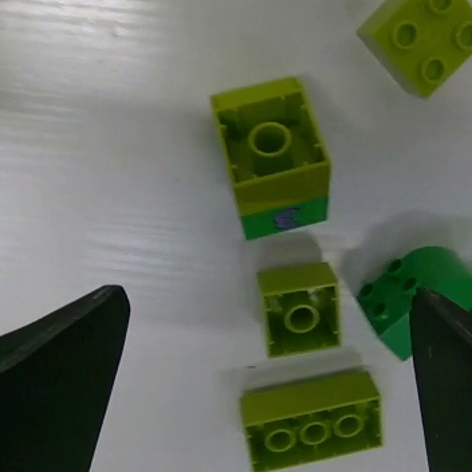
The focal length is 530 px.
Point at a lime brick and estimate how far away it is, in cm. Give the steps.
Pixel: (298, 294)
Endpoints: (295, 267), (307, 352)
Size in the image = √((307 - 295)² + (352 - 267)²) = 86 px
True size ≈ 3.6 cm
Depth = focal length × true size / size in the image = 530 × 3.6 / 86 = 22.2 cm
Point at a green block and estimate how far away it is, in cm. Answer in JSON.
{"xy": [427, 30], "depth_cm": 17.8}
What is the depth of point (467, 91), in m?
0.21
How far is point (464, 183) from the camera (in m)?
0.23
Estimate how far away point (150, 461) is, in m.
0.26
